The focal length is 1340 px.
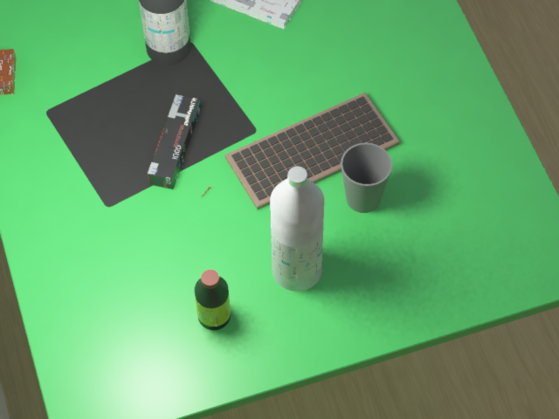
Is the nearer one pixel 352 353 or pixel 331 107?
pixel 352 353

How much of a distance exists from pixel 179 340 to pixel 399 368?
102.2 cm

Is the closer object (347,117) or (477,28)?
(347,117)

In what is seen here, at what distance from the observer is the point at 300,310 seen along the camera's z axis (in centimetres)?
232.4

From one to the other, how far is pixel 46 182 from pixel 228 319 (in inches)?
17.67

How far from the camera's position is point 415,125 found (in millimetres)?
2525

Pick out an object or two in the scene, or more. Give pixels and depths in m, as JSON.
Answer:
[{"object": "keyboard", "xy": [309, 147], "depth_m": 2.481}, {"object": "bottle", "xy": [212, 300], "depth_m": 2.219}]

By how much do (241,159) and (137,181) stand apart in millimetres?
196

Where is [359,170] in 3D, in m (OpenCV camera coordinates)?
(0.145, -0.070, 2.421)

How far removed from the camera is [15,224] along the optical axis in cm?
241.9

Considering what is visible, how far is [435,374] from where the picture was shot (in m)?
3.187

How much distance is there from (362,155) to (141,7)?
0.501 metres

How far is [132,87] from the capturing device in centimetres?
257.6

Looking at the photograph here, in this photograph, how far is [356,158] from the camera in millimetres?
2392

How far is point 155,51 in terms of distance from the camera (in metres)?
2.576

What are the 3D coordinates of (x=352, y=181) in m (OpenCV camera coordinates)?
(0.127, -0.049, 2.326)

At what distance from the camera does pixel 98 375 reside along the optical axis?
226.3 cm

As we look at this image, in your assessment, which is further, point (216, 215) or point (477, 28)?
point (477, 28)
